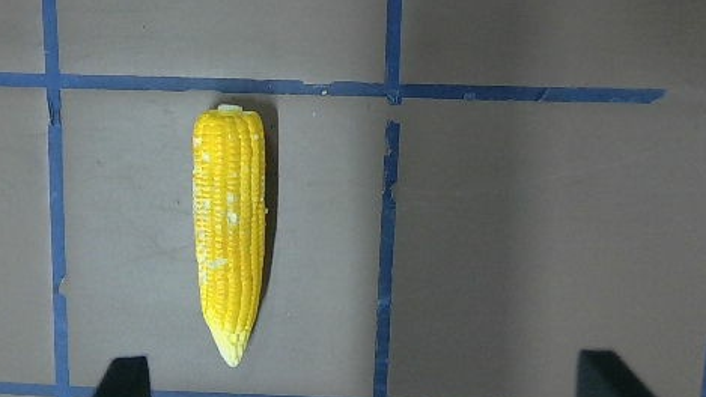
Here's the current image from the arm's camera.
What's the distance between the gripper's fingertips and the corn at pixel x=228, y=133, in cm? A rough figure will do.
Approximately 29 cm
